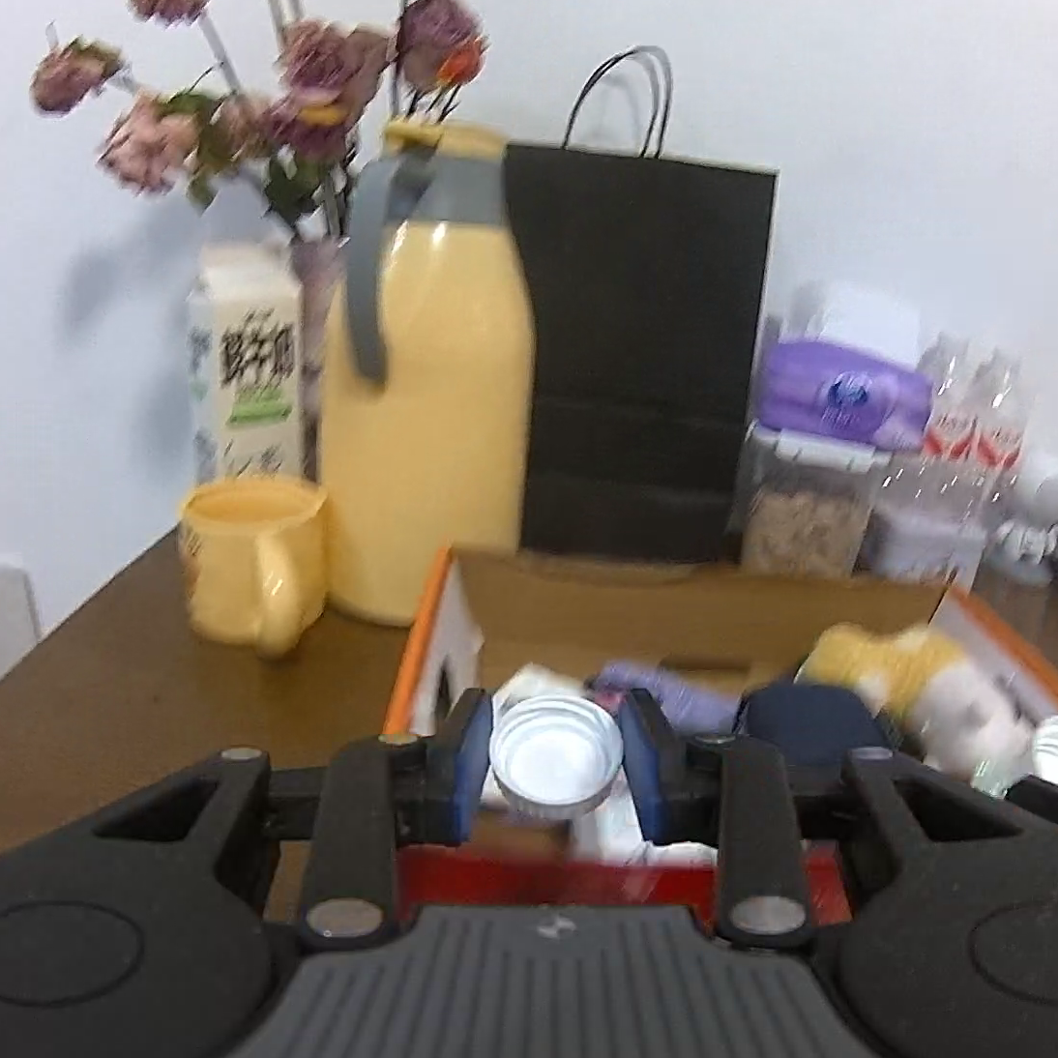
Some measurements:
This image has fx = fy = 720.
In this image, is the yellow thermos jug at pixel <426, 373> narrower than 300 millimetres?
yes
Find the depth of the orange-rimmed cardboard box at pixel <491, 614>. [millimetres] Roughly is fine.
From the viewpoint of this photo, the orange-rimmed cardboard box at pixel <491, 614> is 421 millimetres away.
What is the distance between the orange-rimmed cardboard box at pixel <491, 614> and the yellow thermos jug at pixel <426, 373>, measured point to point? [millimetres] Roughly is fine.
distance from the orange-rimmed cardboard box at pixel <491, 614> to the yellow thermos jug at pixel <426, 373> is roughly 145 millimetres
